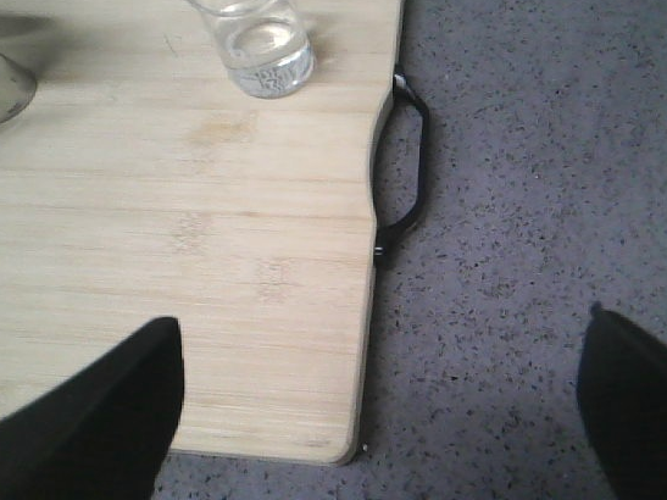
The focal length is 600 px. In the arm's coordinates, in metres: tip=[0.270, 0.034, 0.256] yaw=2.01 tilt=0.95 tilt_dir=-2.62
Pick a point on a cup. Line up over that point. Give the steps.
Cup: at (238, 15)
Going straight down, the gripper lands at: (435, 473)
Gap right in the picture ≈ -0.070 m
Gap up in the picture ≈ 0.174 m
Picture right, in the arm's axes = (cos(yaw), sin(yaw)) = (cos(2.01), sin(2.01)) = (-0.425, 0.905)
Picture up, in the arm's axes = (-sin(yaw), cos(yaw)) = (-0.905, -0.425)
Move = gap right × picture right + gap up × picture up = -0.070 × (-0.425, 0.905) + 0.174 × (-0.905, -0.425) = (-0.128, -0.137) m
Target = tip + move = (0.270, 0.034) + (-0.128, -0.137) = (0.142, -0.103) m
Length of the move = √((-0.128)² + (-0.137)²) = 0.187 m
Already lined up (within 0.02 m)? 0.187 ≥ 0.02, so no
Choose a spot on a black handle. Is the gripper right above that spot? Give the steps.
Black handle: at (388, 234)
Going straight down, the gripper lands at: (435, 473)
Gap right in the picture ≈ -0.014 m
Gap up in the picture ≈ 0.096 m
Picture right, in the arm's axes = (cos(yaw), sin(yaw)) = (cos(2.01), sin(2.01)) = (-0.425, 0.905)
Picture up, in the arm's axes = (-sin(yaw), cos(yaw)) = (-0.905, -0.425)
Move = gap right × picture right + gap up × picture up = -0.014 × (-0.425, 0.905) + 0.096 × (-0.905, -0.425) = (-0.081, -0.053) m
Target = tip + move = (0.270, 0.034) + (-0.081, -0.053) = (0.189, -0.019) m
Length of the move = √((-0.081)² + (-0.053)²) = 0.097 m
Lined up (within 0.02 m)? 0.097 ≥ 0.02, so no
